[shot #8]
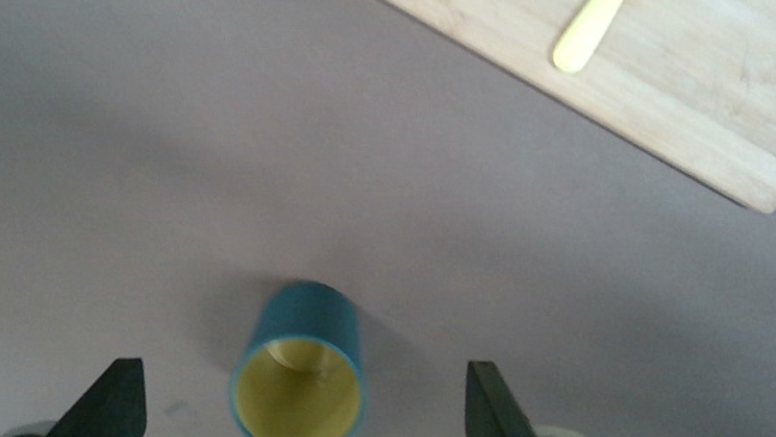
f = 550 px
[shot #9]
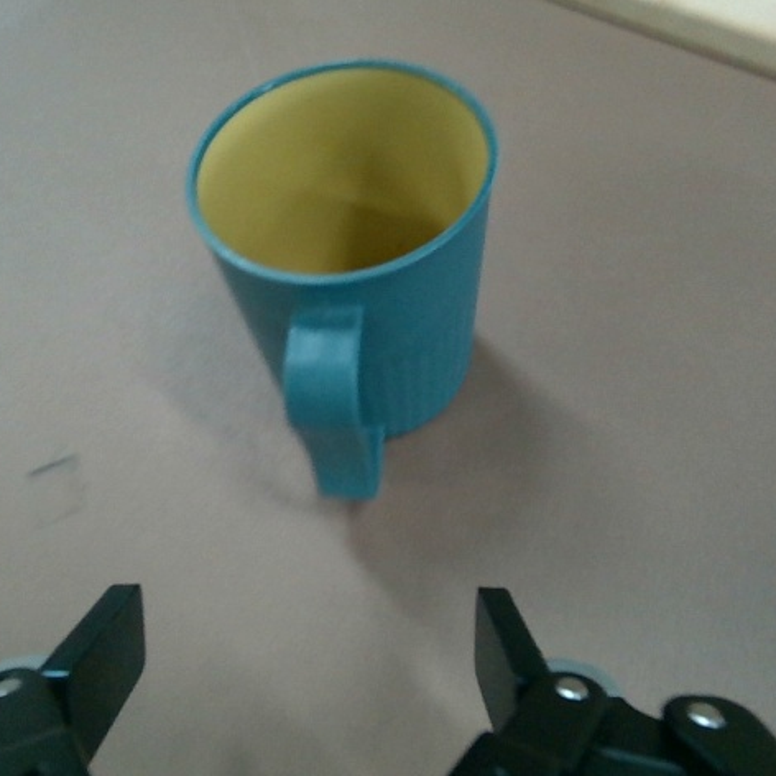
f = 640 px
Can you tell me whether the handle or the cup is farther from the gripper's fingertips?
the cup
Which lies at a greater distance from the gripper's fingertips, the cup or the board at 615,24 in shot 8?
the board
